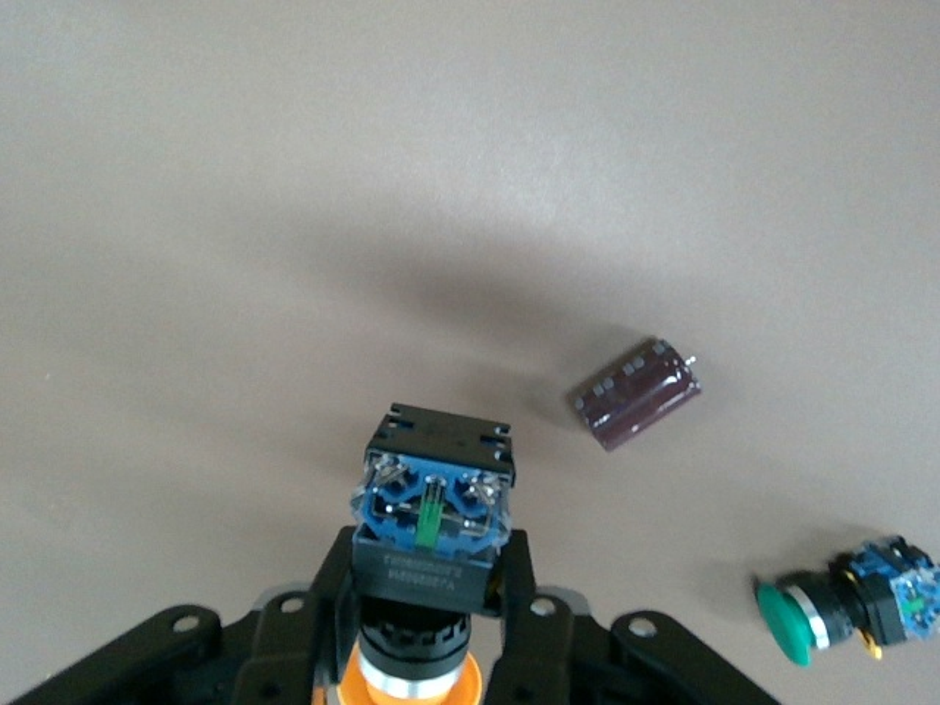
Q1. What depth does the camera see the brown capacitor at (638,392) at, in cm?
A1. Close to 25.0cm.

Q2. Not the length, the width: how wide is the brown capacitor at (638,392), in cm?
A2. Around 3.6cm, I'd say.

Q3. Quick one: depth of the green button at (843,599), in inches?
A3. The green button at (843,599) sits about 10.7in away.

